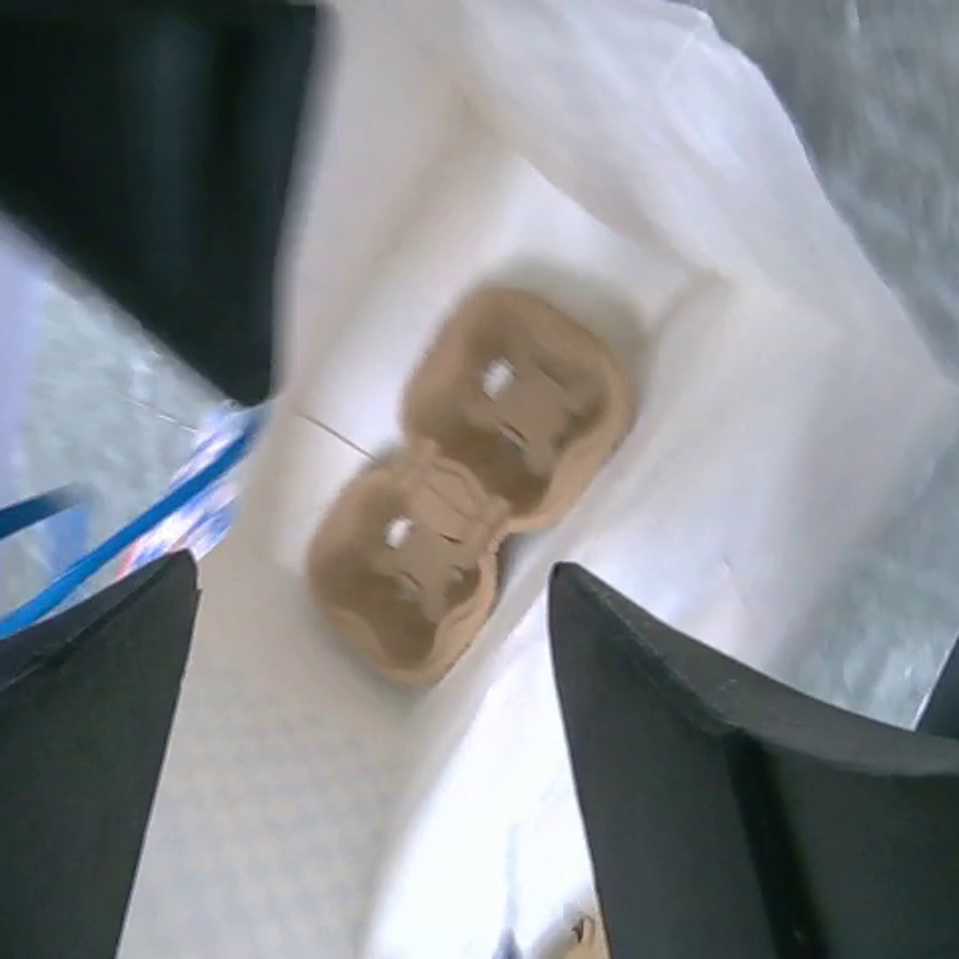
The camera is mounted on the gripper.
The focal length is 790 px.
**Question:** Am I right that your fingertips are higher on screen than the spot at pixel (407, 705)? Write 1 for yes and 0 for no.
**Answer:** 1.

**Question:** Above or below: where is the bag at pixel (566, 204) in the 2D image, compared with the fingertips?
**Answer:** Above.

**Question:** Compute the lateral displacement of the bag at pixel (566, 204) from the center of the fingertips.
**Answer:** Right by 3.6 inches.

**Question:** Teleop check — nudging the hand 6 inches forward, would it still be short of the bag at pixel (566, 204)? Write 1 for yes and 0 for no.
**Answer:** 1

